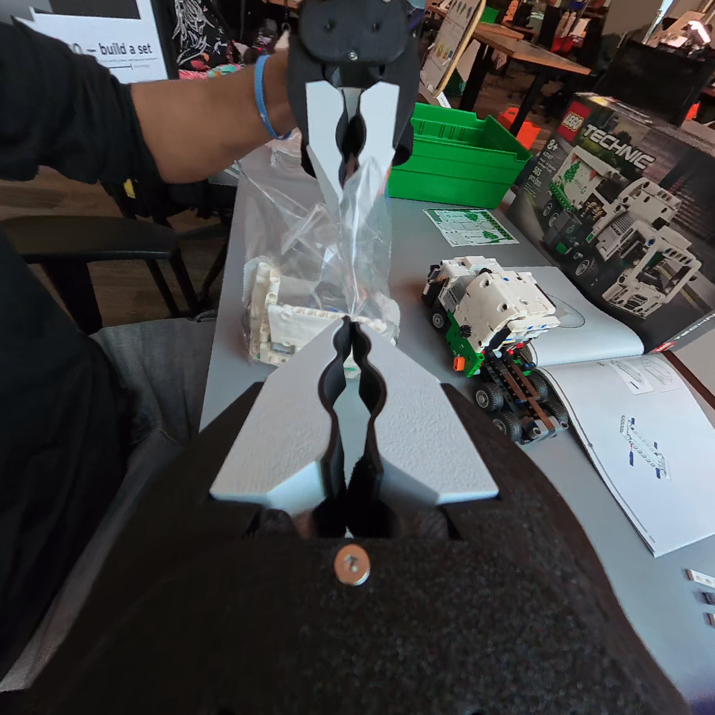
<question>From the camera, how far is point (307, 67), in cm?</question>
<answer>20.1 cm</answer>
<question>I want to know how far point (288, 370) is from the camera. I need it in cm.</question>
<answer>10.1 cm</answer>
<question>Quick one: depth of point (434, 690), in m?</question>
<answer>0.038 m</answer>
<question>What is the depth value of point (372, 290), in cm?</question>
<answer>16.6 cm</answer>
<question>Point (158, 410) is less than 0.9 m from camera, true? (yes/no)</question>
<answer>Yes</answer>
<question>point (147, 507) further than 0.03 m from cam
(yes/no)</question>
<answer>Yes</answer>
